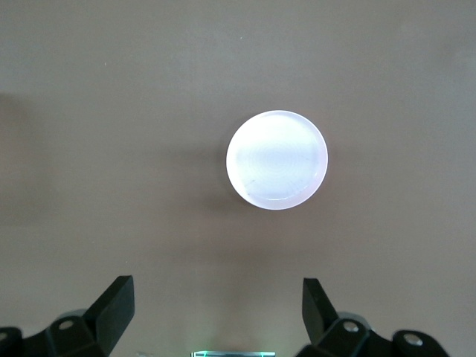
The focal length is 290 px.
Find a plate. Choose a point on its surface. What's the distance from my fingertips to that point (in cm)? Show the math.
Where the fingertips would meet: at (220, 284), depth ≈ 16.4 cm
Plate: at (277, 154), depth ≈ 53.5 cm
Ahead = object depth - fingertip depth = 53.5 - 16.4 = 37.1 cm
Right of the fingertips ≈ 8.0 cm
Down from the fingertips ≈ -10.7 cm
Total distance = sqrt(ahead^2 + right^2 + down^2) = sqrt(37.1^2 + 8.0^2 + (-10.7)^2) = 39.4 cm
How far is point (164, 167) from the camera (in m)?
0.55
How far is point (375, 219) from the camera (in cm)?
57.3
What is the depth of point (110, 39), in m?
0.49
